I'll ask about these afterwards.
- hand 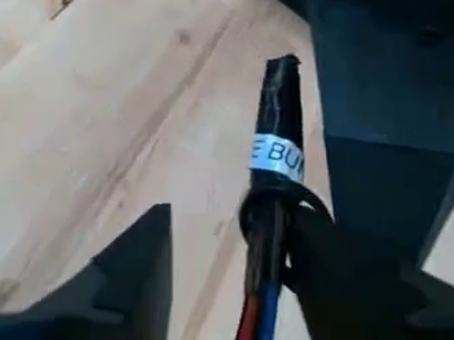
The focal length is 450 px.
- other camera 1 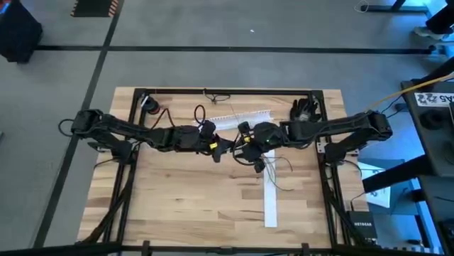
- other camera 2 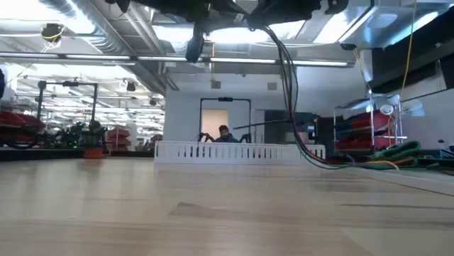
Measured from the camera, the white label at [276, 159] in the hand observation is 11.1 centimetres away.
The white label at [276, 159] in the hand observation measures 1.3 centimetres across.
